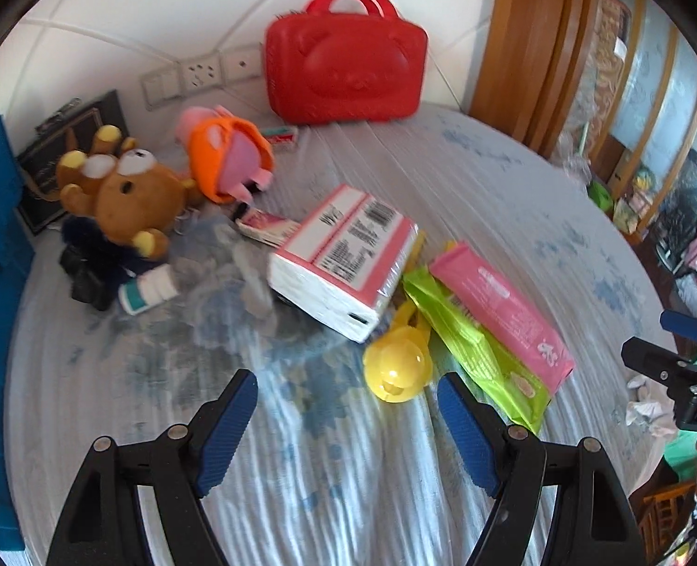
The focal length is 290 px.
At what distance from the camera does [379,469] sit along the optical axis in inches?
6.79

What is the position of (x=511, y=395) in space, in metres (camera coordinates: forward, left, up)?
(0.180, -0.126, -0.084)

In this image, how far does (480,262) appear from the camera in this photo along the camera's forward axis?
0.26 meters

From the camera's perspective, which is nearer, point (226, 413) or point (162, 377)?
point (226, 413)

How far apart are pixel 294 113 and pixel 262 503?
553 millimetres

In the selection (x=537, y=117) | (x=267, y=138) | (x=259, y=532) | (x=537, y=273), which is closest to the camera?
(x=259, y=532)

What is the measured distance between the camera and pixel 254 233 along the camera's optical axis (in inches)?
11.30

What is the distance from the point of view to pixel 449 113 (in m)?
0.63

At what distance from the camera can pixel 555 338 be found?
0.21 meters

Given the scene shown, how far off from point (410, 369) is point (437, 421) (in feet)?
0.20

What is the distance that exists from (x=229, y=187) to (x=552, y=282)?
414 millimetres

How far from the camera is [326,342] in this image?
230mm

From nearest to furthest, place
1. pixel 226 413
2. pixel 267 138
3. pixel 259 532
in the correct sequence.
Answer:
pixel 226 413, pixel 259 532, pixel 267 138

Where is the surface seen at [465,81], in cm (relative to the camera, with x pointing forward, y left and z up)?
(66.9, -36.4, 63.2)

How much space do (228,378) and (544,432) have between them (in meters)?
0.28

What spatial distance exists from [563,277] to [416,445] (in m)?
0.29

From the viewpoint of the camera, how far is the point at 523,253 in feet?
1.04

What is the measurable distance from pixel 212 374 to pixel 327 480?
0.406ft

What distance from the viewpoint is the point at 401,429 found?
0.628ft

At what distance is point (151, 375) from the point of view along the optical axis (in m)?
0.20

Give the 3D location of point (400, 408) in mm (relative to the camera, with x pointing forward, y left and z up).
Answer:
(201, -40, -96)

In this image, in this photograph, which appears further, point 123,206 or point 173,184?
point 173,184

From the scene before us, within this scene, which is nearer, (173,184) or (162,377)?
(162,377)
